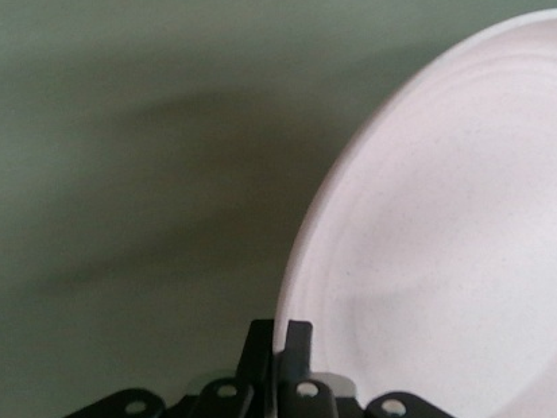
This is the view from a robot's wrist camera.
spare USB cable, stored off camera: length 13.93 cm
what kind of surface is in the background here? It's a plain, dull grey-green surface with soft shadows on it.
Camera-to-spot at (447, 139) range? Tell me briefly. Approximately 0.176 m.
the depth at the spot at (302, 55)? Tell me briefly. 0.252 m from the camera.
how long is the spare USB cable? The spare USB cable is 13.93 cm long.
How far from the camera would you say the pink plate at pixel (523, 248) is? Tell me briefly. 0.204 m, roughly.
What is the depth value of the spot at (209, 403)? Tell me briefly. That's 0.116 m.
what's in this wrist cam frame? A black two-finger gripper has its fingertips on either side of the rim of a pale pinkish-white round dish, over a plain grey-green surface.
